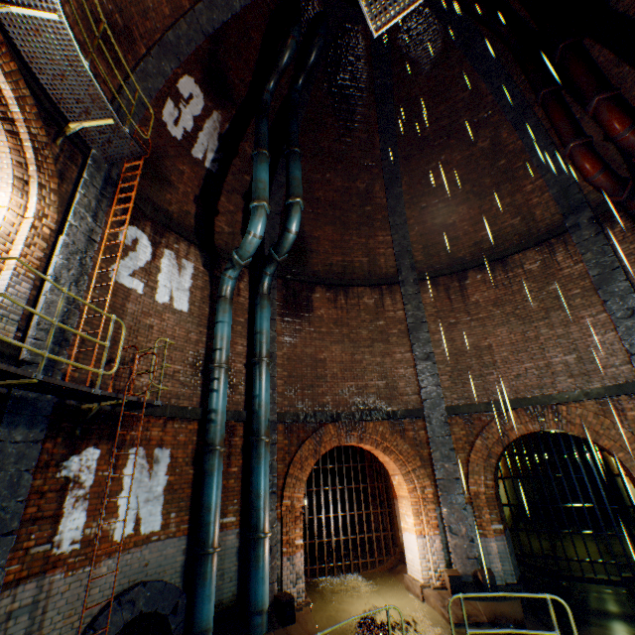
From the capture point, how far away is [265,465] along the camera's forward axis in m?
8.12

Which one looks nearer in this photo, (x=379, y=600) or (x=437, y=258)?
(x=379, y=600)

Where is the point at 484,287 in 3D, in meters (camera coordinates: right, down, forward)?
(5.88, -1.06, 11.17)

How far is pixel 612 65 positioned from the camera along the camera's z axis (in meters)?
8.80

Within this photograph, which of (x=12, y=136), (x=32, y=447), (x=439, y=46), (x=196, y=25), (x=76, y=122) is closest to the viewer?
(x=32, y=447)

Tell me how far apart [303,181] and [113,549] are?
12.2 metres

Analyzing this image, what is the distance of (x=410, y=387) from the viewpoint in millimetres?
10727

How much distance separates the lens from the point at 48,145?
568cm

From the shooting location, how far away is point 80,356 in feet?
19.7

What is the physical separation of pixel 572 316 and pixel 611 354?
4.53 feet

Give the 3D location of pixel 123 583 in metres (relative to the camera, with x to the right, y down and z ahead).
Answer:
(-3.56, 4.88, 5.82)

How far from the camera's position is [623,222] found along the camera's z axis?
8.80 meters

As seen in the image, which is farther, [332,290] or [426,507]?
[332,290]

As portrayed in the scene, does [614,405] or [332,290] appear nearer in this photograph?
[614,405]

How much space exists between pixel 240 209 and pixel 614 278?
37.4 ft

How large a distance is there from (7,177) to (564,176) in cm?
1386

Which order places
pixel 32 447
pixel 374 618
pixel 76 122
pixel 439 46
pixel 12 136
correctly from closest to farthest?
pixel 32 447 < pixel 12 136 < pixel 76 122 < pixel 374 618 < pixel 439 46

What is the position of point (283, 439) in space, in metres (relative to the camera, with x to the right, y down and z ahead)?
(-1.00, 3.55, 9.27)

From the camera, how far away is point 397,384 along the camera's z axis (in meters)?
10.8

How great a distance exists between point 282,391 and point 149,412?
3.88 metres

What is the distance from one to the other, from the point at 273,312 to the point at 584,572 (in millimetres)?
13141

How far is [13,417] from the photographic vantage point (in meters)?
4.62

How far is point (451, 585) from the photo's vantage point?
316 inches
